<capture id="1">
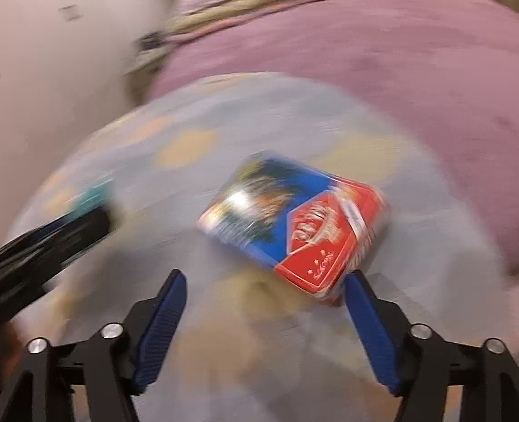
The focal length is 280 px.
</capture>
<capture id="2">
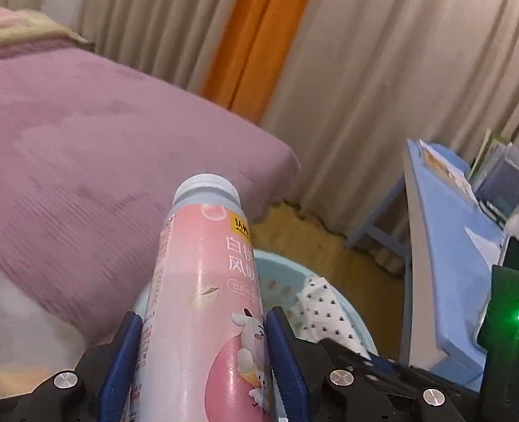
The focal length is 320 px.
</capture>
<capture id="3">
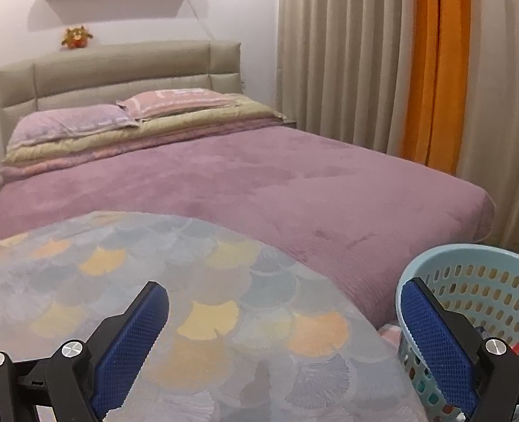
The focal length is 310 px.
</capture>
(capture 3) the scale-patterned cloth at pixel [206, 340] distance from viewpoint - 235 mm
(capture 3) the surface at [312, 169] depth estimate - 1189 mm
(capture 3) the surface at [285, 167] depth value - 1221 mm
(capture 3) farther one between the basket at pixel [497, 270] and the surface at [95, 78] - The surface at [95, 78]
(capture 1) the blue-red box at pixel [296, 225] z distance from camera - 135 mm
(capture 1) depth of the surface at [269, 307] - 140 mm
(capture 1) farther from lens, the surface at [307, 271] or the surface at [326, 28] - The surface at [326, 28]
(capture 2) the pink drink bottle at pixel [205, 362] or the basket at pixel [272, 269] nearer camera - The pink drink bottle
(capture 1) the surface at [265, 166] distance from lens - 164 mm
